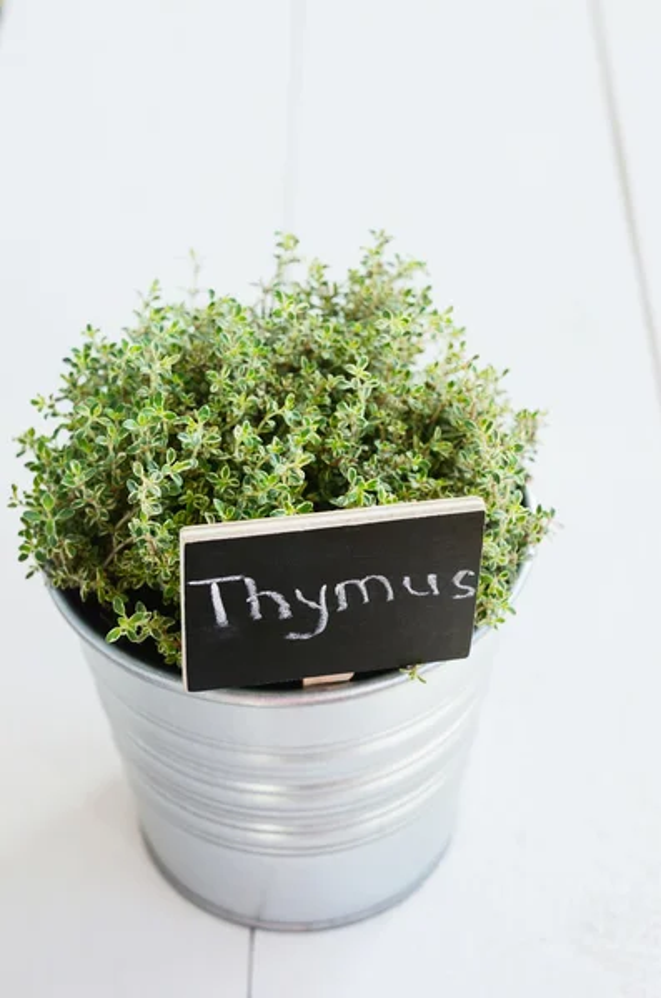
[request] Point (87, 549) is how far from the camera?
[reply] Relative to the camera, point (87, 549) sits at a depth of 49.3 cm.
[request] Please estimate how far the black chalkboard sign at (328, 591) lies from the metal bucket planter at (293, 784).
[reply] From the black chalkboard sign at (328, 591) to the metal bucket planter at (293, 784) it is 7.8 cm.
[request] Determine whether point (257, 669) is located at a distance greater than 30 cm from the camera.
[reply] yes
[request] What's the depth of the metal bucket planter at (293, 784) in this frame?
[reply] From where the picture was taken, the metal bucket planter at (293, 784) is about 49.7 cm away.
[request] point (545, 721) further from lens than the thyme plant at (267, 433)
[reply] yes
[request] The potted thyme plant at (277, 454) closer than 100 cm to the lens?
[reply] yes
